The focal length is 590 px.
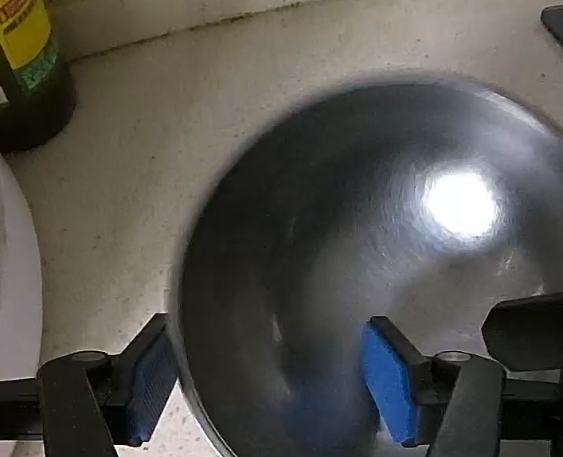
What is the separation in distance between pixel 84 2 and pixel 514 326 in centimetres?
29.6

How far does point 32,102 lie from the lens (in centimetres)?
29.1

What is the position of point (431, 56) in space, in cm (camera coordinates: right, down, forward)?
(9.3, -10.6, 34.9)

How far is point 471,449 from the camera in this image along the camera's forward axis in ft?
0.244

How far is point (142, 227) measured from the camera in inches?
11.43

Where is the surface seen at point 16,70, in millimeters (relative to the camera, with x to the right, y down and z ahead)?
(-134, -78, 271)

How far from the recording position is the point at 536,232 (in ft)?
0.548

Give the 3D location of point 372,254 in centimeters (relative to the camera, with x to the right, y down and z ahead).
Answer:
(2.7, 0.8, 17.5)

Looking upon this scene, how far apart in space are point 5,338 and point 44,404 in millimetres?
144

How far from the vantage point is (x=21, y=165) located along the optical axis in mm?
314

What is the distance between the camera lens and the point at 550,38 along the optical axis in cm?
35.6

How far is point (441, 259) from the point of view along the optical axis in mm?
175

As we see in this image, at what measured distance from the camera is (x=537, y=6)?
37.2 cm

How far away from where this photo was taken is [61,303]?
26.9cm
